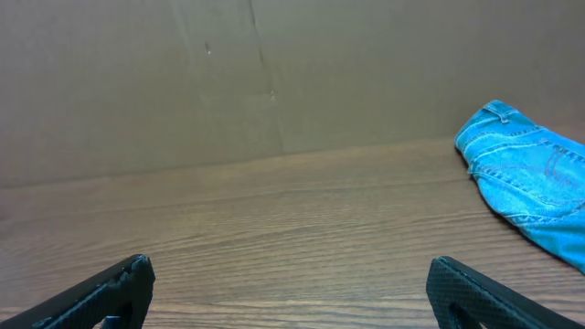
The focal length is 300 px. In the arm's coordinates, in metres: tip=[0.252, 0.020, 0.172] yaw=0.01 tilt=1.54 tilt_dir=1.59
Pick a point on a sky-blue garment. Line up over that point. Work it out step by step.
Sky-blue garment: at (525, 161)
Spot straight below the gripper: below the picture
Gap right in the picture ≈ 0.297 m
Gap up in the picture ≈ 0.295 m
Picture right, in the arm's axes = (cos(yaw), sin(yaw)) = (cos(0.01), sin(0.01)) = (1.000, 0.010)
Picture up, in the arm's axes = (-sin(yaw), cos(yaw)) = (-0.010, 1.000)
Move = gap right × picture right + gap up × picture up = 0.297 × (1.000, 0.010) + 0.295 × (-0.010, 1.000) = (0.294, 0.298) m
New position = tip + move = (0.252, 0.020) + (0.294, 0.298) = (0.546, 0.318) m
Distance to move = √(0.294² + 0.298²) = 0.419 m
Lined up before moving (within 0.02 m)? 0.419 ≥ 0.02, so no
